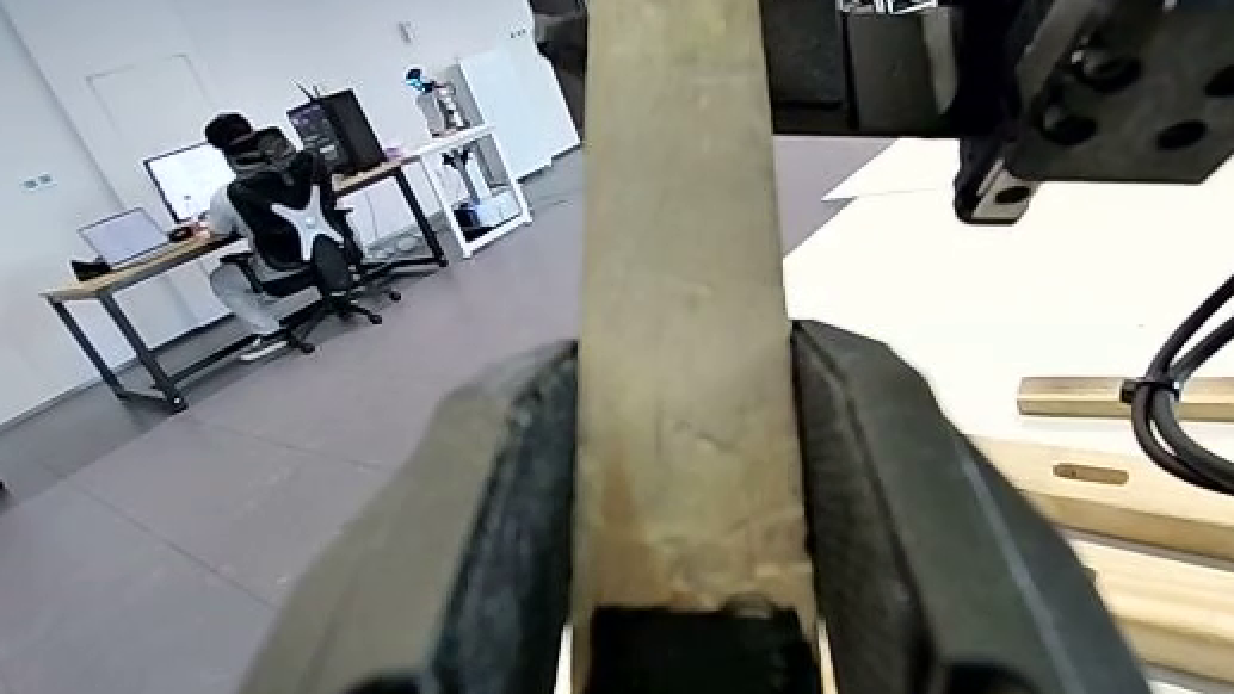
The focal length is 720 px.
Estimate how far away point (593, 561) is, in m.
0.082
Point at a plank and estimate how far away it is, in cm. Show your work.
Location: (688, 502)
Edge pixels: (583, 327), (788, 327)
Size in the image = 788 - 583 = 205 px
Actual size ≈ 2.6 cm
Depth = focal length × actual size / size in the image = 720 × 2.6 / 205 = 9.1 cm
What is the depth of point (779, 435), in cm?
8.5
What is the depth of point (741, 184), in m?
0.101
